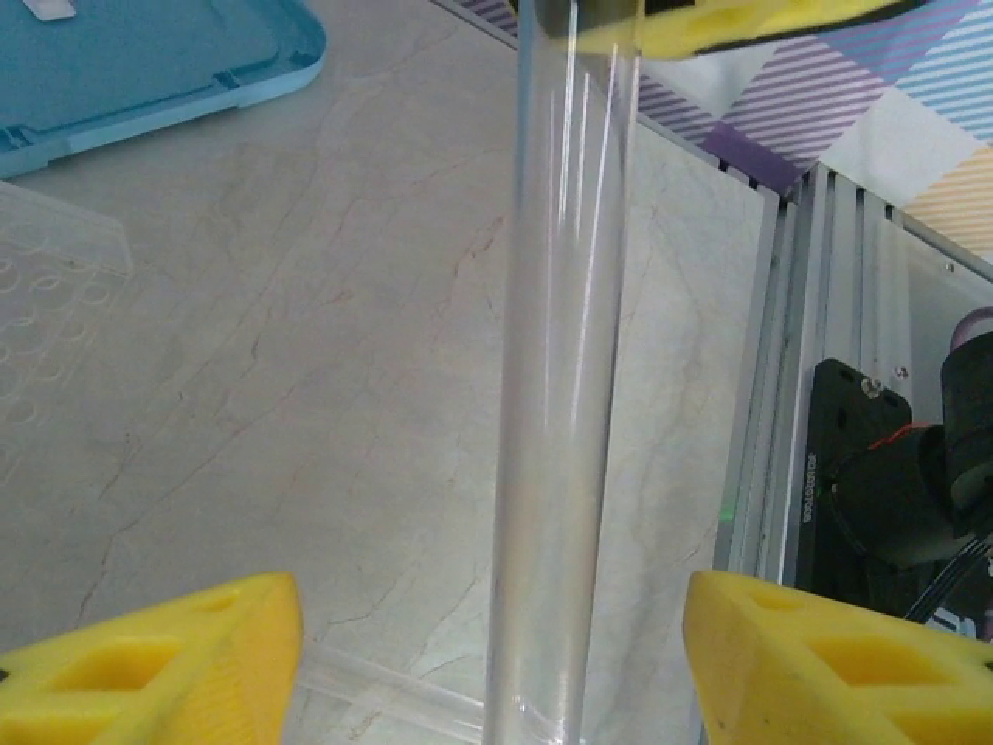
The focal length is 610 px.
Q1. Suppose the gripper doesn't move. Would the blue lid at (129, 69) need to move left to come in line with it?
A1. No.

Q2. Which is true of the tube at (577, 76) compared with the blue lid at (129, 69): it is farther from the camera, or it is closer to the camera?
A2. Closer.

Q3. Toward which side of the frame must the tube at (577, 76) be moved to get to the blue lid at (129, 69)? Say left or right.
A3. Left.

